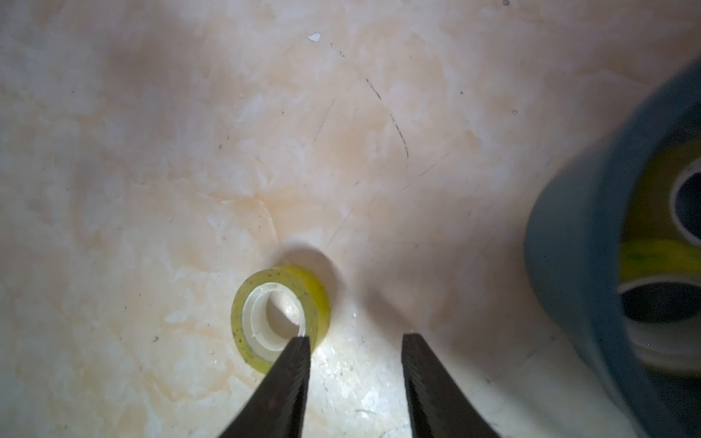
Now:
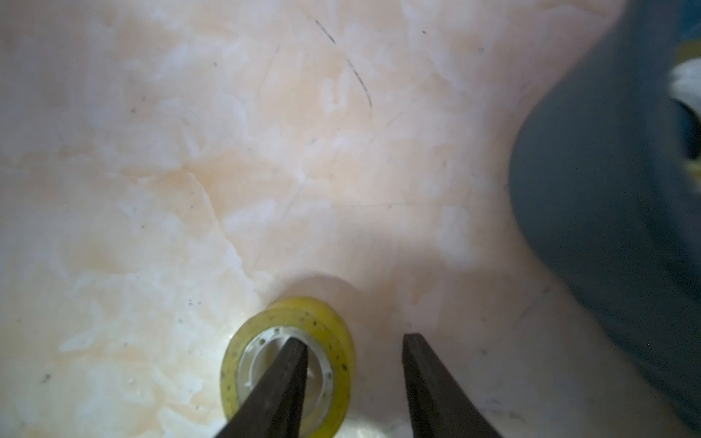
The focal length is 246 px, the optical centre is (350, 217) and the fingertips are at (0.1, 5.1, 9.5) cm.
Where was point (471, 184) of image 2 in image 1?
[492, 234]
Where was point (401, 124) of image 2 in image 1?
[433, 175]
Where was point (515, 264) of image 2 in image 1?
[526, 310]
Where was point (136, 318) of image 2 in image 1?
[216, 306]
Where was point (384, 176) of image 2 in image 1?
[414, 218]
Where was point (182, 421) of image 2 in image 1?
[244, 388]
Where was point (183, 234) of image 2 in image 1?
[252, 248]
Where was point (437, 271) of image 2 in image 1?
[454, 305]
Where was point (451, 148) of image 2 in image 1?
[476, 201]
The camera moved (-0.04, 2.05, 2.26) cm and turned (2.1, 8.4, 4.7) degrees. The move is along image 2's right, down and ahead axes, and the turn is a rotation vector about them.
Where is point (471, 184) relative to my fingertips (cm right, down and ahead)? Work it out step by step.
In image 1: (492, 234)
Lens distortion: small
Corrected for the turn = (492, 234) rotated by (-2.1, -8.4, -4.7) degrees = (449, 232)
Parallax in y = 232 - 184 = 48 px
Pixels from centre = 232 - 217 = 15 px
Depth = (focal length · move down - pixels from centre · move ahead) / parallax = (246 · 2.05 - 15 · 2.26) / 48 = (504.3 - 33.9) / 48 = 470.4 / 48 = 9.8 cm
Right of the camera = (x - centre x) · depth / focal length = (471 - 350) · 9.8 / 246 = 4.8 cm
Down from the camera = (y - centre y) · depth / focal length = (184 - 217) · 9.8 / 246 = -1.3 cm
Offset = (right, down, depth) - fingertips = (4.8, -1.3, 9.8) - (0.1, 5.1, 9.5) = (4.7, -6.4, 0.3) cm
If I closed now, would that point be between the fingertips? no
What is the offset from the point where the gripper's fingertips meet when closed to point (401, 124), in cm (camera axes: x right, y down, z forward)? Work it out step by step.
In image 1: (433, 175)
Lens distortion: small
Corrected for the turn = (433, 175) rotated by (-2.1, -8.4, -4.7) degrees = (391, 181)
Parallax in y = 181 - 124 = 57 px
Pixels from centre = 181 - 217 = -36 px
Depth = (focal length · move down - pixels from centre · move ahead) / parallax = (246 · 2.05 - (-36) · 2.26) / 57 = (504.3 - (-81.36)) / 57 = 585.66 / 57 = 10.3 cm
Right of the camera ≈ 2.1 cm
Down from the camera ≈ -3.6 cm
Offset = (right, down, depth) - fingertips = (2.1, -3.6, 10.3) - (0.1, 5.1, 9.5) = (2.0, -8.7, 0.8) cm
If I closed now, would that point be between the fingertips? no
